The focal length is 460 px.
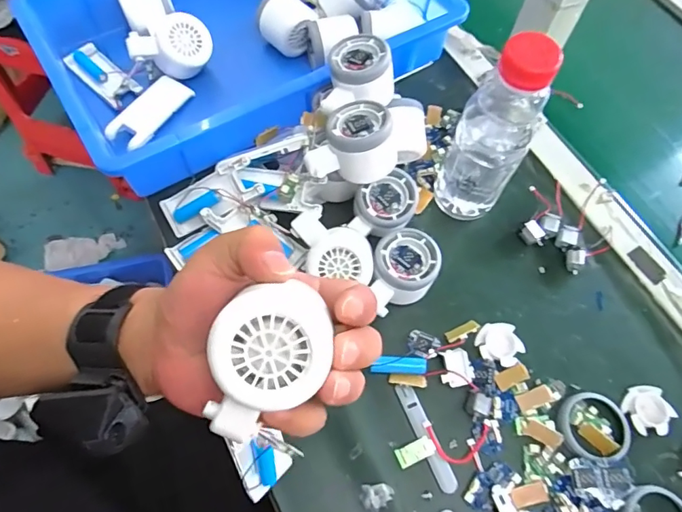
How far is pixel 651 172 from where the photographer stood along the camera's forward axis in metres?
0.525

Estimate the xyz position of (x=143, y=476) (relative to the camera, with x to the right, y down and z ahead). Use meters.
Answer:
(-0.183, 0.204, 0.432)

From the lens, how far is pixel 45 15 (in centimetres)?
53.4

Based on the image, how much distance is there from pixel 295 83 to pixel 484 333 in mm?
304

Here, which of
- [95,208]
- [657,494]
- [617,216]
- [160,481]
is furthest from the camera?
[95,208]

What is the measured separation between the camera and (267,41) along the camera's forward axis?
0.568 metres

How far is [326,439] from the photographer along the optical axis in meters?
0.395

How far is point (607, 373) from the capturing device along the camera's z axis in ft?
1.407

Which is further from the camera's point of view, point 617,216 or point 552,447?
point 617,216

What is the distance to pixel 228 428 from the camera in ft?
0.767

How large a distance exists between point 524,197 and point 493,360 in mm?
182

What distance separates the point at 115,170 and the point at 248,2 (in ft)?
1.193

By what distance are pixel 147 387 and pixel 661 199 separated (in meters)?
0.539

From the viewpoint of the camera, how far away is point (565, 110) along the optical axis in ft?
1.791

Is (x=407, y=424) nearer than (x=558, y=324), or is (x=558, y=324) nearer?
(x=407, y=424)

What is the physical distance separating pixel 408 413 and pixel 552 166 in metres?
0.314

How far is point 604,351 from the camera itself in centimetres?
43.9

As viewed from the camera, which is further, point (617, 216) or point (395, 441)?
point (617, 216)

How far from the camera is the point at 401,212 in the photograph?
438 mm

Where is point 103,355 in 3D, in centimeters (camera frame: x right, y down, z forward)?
(-14.1, 5.9, 27.5)

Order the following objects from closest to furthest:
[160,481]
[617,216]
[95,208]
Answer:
1. [160,481]
2. [617,216]
3. [95,208]

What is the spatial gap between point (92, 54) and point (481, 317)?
537 millimetres

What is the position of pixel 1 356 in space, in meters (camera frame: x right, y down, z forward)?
(-0.213, 0.063, 0.291)
